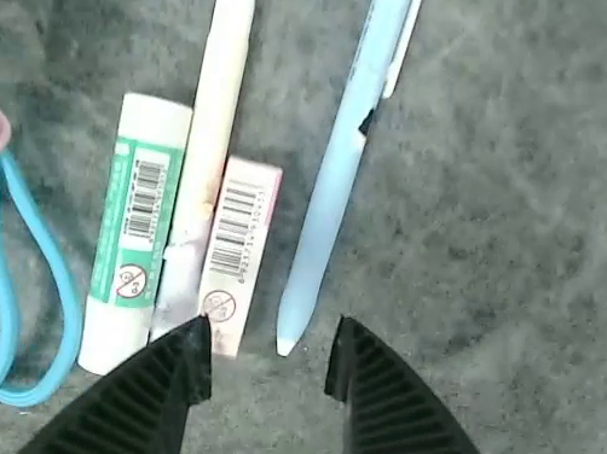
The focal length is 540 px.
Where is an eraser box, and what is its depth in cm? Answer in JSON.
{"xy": [238, 250], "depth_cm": 16.0}
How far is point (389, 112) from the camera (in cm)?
17.1
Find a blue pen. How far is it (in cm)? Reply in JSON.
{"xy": [352, 155], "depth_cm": 16.3}
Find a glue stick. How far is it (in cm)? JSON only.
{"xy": [133, 232], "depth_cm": 15.5}
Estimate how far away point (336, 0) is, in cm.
16.4
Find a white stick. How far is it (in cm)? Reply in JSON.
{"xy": [214, 117], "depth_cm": 15.7}
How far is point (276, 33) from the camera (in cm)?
16.4
